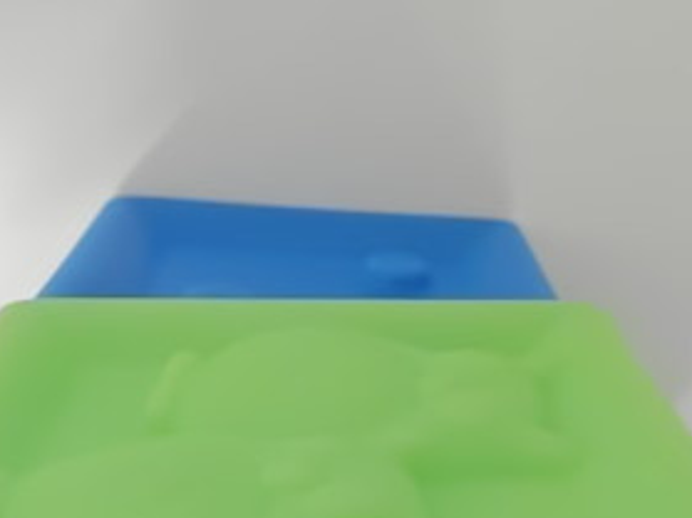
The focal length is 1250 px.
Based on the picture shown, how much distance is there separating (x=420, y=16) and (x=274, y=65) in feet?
0.06

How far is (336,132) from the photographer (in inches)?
6.29

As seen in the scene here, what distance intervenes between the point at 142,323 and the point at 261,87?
0.209ft

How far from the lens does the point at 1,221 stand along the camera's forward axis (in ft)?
0.53

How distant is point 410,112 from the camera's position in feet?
0.52

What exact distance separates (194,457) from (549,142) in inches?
3.61

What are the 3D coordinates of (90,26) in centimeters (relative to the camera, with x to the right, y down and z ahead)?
(-3.2, -2.9, 15.6)

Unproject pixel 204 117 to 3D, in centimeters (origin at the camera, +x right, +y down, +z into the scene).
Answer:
(-1.8, -1.8, 15.9)

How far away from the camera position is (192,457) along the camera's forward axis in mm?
81

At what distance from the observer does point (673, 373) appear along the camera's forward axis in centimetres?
16.8

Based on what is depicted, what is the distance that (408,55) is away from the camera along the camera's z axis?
15.7cm

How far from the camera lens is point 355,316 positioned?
10.2 cm

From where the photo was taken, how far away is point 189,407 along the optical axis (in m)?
0.09

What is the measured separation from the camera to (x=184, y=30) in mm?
156

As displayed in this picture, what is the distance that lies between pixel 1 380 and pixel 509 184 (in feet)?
0.28

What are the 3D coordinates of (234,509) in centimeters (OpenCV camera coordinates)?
(-0.7, 1.5, 7.6)

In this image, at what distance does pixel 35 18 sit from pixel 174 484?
9.4 cm

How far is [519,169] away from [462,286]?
0.081 feet
